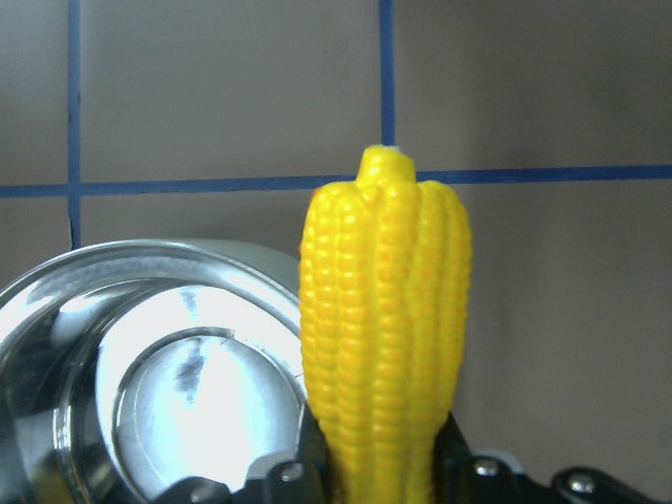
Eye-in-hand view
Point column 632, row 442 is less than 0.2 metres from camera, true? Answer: no
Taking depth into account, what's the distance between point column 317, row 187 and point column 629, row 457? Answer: Looks like 29.1 centimetres.
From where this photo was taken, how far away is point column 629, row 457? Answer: The depth is 33.9 centimetres.
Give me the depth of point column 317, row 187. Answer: Looks like 35.9 centimetres.
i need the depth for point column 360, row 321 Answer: Roughly 12.4 centimetres from the viewpoint.
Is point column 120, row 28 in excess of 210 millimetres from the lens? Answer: yes
